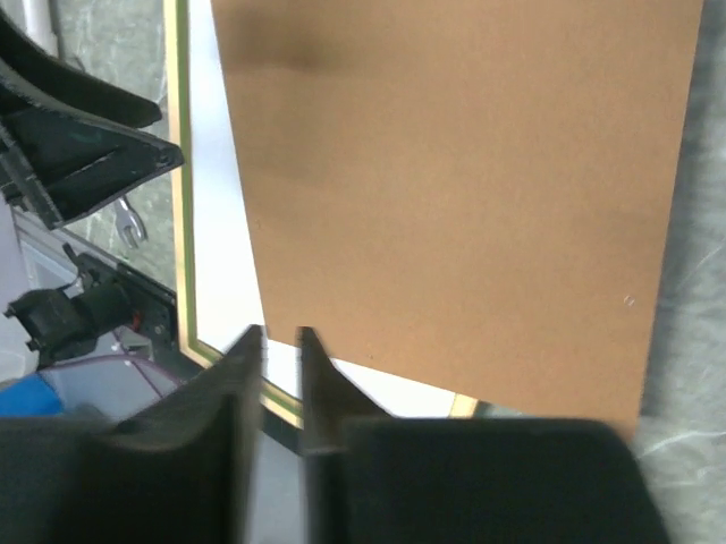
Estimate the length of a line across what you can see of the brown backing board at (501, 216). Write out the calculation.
Actual size: about 30.2 cm
Endpoints: (248, 216), (667, 216)
Apparent size = 667 - 248 = 419 px
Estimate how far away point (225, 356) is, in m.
0.113
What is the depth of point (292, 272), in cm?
43.7
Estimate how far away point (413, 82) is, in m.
0.310
